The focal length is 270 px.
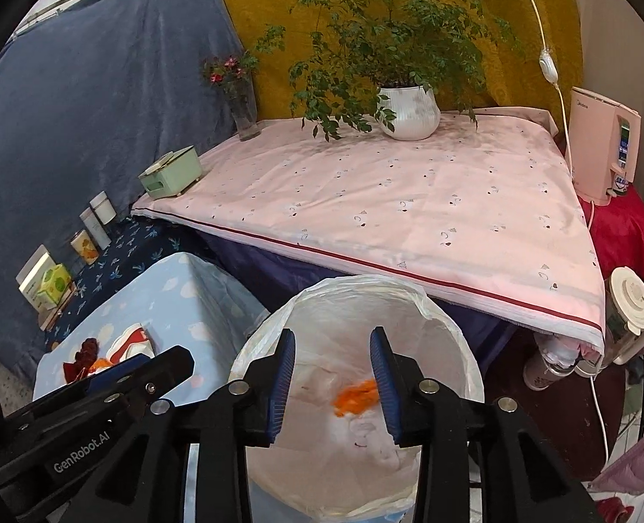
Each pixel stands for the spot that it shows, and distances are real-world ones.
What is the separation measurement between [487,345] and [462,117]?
0.640 meters

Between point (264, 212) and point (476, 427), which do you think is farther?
point (264, 212)

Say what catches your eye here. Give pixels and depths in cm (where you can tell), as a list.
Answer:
- white liner (438, 313): 24.6 cm
- orange wrapper (358, 397): 36.2 cm
- pink appliance (602, 149)
- white glove (373, 439)

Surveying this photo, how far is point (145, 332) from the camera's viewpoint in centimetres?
33.9

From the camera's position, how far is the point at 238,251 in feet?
2.794

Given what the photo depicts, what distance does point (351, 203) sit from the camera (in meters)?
0.410

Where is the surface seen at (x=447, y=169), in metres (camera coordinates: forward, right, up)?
(0.432, 0.228, 0.172)

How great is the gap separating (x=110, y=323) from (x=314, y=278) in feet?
1.782

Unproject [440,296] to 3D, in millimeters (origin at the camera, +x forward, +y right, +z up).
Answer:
(271, 129, -38)

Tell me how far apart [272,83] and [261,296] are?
893 mm

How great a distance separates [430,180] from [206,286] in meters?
0.466

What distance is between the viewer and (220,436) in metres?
0.057

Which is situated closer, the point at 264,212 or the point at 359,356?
the point at 359,356

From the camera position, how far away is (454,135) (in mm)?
547

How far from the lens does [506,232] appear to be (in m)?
0.282

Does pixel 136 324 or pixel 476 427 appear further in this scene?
pixel 136 324

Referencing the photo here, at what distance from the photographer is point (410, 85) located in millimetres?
533

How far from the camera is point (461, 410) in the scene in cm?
6.1
